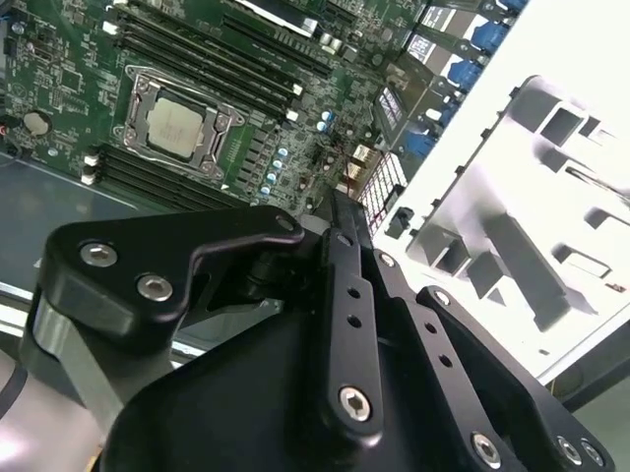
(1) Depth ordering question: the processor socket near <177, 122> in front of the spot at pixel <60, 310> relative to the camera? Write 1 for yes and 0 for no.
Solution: 0
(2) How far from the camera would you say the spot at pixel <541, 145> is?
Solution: 34.9 cm
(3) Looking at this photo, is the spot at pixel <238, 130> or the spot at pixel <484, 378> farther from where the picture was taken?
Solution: The spot at pixel <238, 130>
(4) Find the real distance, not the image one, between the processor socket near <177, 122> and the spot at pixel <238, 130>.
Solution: 5.1 cm
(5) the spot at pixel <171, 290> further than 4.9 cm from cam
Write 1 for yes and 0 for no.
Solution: 1
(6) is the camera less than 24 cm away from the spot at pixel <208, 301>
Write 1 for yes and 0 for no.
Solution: 1
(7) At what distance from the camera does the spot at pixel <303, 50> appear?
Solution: 30.1 cm
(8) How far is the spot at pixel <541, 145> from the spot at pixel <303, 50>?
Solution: 22.8 cm
